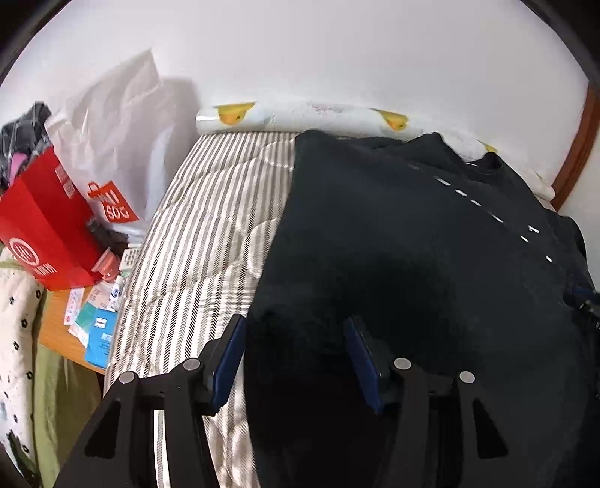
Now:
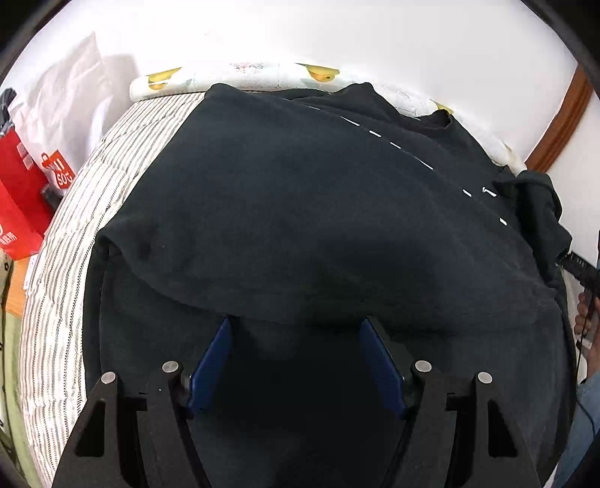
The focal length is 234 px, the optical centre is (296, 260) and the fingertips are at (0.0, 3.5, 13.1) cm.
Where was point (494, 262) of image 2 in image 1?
[536, 295]
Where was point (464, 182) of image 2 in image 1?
[516, 223]
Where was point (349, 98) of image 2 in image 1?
[423, 149]
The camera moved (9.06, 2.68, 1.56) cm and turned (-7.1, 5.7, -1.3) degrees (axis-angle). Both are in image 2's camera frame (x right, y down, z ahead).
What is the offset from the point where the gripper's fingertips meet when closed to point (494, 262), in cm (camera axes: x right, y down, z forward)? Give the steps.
Match in image 1: (536, 295)
Lens distortion: too large to triangulate
Estimated depth ≈ 15.9 cm
Right of the camera ≈ 18.4 cm
Down from the camera ≈ 0.2 cm
Offset = (right, down, depth) - fingertips = (18.4, 0.2, 15.9) - (0.0, 3.5, 13.1) = (18.4, -3.3, 2.8) cm
Between the fingers? no
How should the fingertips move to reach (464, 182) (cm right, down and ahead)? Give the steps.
Match in image 1: (516, 223)
Lens distortion: too large to triangulate
Estimated depth ≈ 21.0 cm
Right of the camera ≈ 19.5 cm
Down from the camera ≈ -9.1 cm
Offset = (right, down, depth) - fingertips = (19.5, -9.1, 21.0) - (0.0, 3.5, 13.1) = (19.5, -12.6, 7.9) cm
Between the fingers? no
